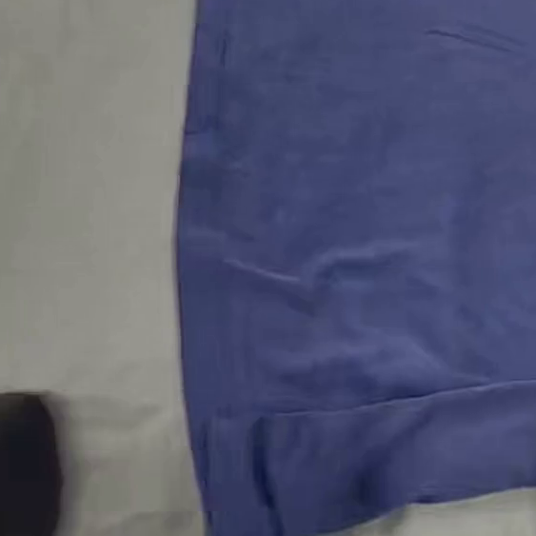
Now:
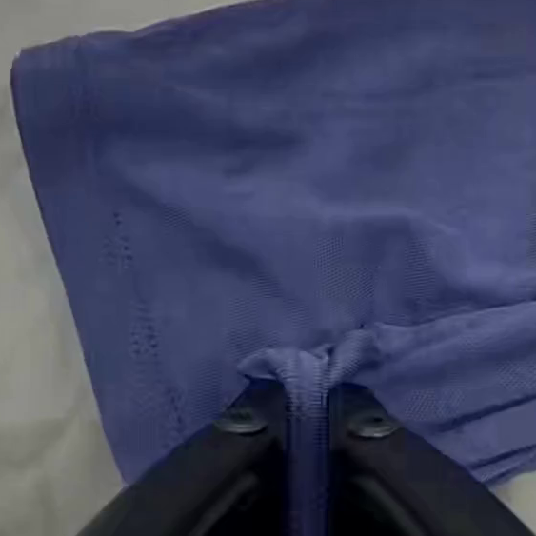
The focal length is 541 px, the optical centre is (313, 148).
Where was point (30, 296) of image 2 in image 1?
[161, 329]
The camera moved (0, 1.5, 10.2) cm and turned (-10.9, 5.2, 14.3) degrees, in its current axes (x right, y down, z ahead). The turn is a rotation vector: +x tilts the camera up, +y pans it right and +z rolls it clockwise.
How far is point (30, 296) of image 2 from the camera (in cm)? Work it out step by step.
Same point in image 1: (161, 329)
Lens distortion: too large to triangulate
Depth by eye ≈ 11.2 cm
